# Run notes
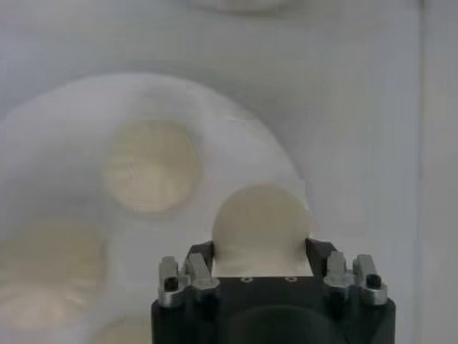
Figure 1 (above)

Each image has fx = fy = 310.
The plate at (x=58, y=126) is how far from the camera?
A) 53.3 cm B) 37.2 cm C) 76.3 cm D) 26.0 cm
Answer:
D
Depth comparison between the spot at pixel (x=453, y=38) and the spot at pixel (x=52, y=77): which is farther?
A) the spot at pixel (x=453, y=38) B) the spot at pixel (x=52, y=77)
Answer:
A
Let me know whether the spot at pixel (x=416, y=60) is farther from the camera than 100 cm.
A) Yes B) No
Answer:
B
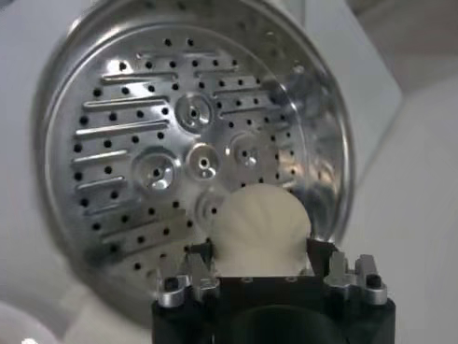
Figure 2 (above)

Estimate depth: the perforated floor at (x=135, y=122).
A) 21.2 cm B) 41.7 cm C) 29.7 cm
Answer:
C
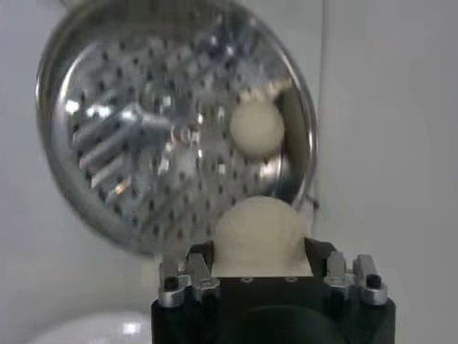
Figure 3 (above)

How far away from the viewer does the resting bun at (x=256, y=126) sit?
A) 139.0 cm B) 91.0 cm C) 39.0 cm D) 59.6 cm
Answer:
C
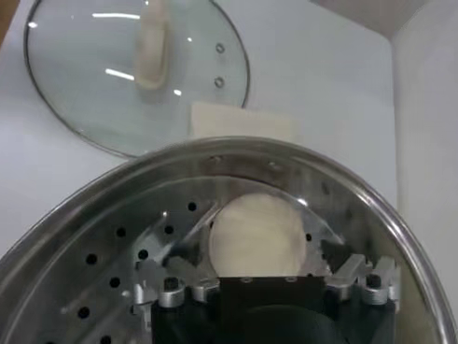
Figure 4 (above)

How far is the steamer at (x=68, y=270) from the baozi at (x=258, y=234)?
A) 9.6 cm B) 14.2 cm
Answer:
B
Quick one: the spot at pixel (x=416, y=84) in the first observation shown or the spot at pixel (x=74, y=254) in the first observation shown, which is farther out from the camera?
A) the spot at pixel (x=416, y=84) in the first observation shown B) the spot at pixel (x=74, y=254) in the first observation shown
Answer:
A
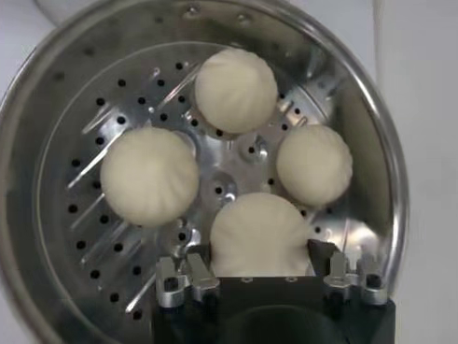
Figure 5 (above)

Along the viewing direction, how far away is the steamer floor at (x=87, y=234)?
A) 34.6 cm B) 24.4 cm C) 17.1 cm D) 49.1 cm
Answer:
B
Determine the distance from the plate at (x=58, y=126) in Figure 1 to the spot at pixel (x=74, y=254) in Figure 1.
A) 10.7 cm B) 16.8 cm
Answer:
A
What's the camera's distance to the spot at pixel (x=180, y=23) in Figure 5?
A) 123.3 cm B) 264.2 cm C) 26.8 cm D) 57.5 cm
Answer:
C
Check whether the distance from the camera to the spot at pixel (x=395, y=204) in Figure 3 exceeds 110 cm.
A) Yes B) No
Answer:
B
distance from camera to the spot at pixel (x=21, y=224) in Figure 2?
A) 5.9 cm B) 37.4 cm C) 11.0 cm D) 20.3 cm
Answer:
B
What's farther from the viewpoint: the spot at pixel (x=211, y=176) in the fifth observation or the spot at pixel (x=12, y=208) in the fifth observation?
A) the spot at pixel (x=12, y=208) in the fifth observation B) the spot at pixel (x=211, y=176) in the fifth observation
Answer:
B
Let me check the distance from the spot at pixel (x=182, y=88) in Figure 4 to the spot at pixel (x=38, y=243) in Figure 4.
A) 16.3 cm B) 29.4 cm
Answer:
B
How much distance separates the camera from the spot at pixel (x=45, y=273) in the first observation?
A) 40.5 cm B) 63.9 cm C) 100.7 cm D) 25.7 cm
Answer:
D
